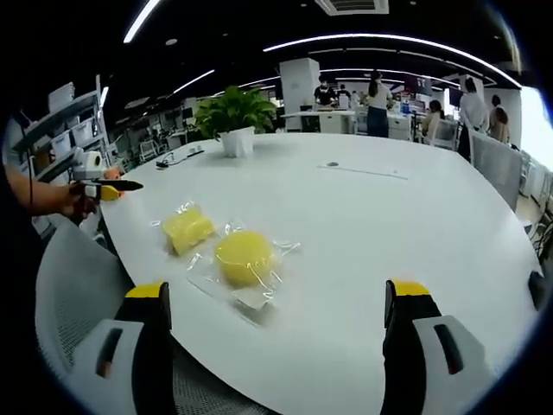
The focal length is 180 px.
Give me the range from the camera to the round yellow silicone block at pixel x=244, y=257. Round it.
The camera is 22 cm from the round yellow silicone block at pixel x=244, y=257.

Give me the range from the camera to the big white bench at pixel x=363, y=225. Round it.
The camera is 29 cm from the big white bench at pixel x=363, y=225.

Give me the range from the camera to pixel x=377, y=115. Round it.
The camera is 200 cm from pixel x=377, y=115.

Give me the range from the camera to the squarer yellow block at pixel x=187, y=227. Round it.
The camera is 29 cm from the squarer yellow block at pixel x=187, y=227.

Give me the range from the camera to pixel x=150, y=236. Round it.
The camera is 34 cm from pixel x=150, y=236.

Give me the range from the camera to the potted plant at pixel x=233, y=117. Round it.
The camera is 68 cm from the potted plant at pixel x=233, y=117.

